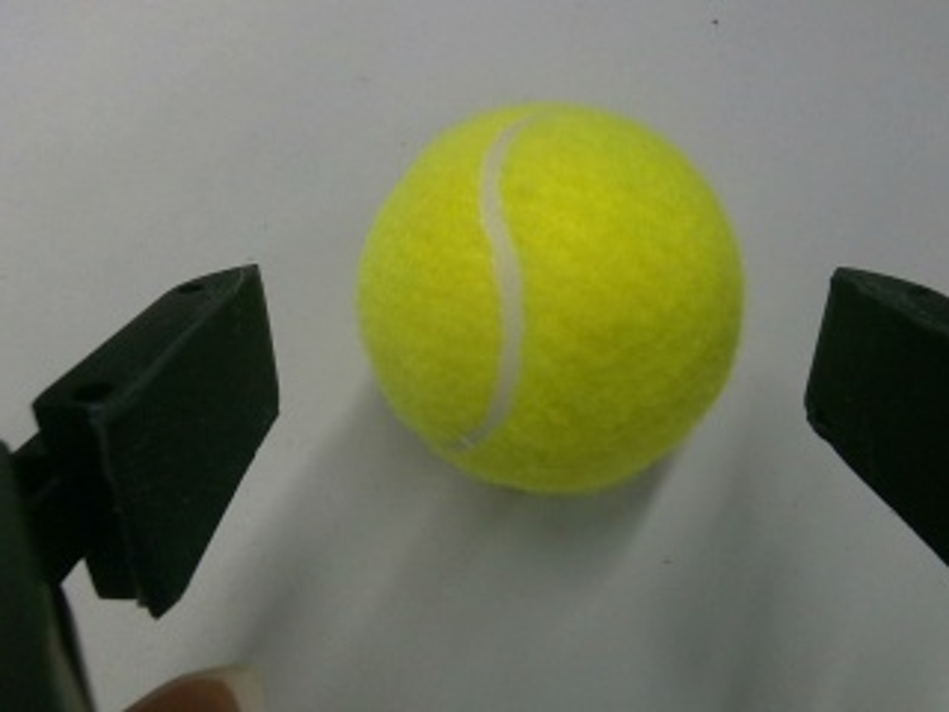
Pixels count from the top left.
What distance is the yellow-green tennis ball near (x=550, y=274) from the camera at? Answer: That's 8.5 centimeters.
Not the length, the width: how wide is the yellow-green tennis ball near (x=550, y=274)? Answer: About 5.9 centimeters, judging by the image.
